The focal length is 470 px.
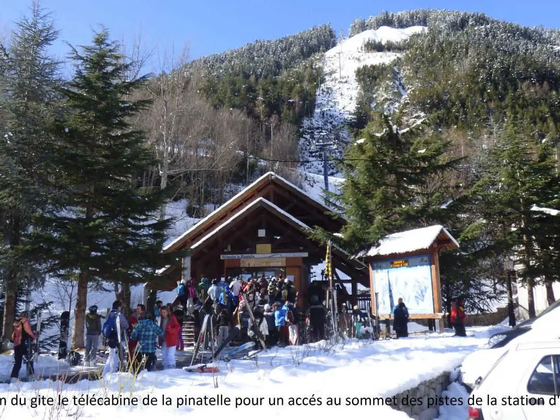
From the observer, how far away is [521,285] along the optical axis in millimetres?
21918

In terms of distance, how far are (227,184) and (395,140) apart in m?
27.9

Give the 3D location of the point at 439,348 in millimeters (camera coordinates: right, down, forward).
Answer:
(3541, 3090, 10513)

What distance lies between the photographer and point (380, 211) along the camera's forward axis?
1757 cm

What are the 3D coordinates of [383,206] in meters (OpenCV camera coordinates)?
(3.86, -0.15, 17.63)

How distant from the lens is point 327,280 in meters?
14.3

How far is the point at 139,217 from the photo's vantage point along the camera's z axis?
16082 millimetres

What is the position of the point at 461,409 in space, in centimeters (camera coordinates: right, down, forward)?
(309, 340, 806)

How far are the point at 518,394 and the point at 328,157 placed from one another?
15903 millimetres

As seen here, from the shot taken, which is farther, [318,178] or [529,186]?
[318,178]

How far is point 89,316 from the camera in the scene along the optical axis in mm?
11409

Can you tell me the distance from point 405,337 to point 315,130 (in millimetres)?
65211

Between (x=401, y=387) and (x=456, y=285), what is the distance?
53.4 ft

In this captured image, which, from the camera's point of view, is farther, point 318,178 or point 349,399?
point 318,178

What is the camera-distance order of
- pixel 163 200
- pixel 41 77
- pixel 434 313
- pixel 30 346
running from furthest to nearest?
pixel 41 77 > pixel 163 200 > pixel 434 313 > pixel 30 346

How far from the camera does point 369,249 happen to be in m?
14.9

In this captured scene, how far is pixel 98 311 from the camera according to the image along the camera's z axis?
2596 cm

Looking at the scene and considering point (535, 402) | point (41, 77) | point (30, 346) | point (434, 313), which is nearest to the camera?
point (535, 402)

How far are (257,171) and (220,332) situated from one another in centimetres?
3643

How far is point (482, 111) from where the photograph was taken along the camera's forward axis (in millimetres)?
73769

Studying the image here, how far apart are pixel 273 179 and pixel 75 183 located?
7.98m

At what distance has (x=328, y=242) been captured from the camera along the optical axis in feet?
49.8

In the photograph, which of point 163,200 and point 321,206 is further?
point 321,206
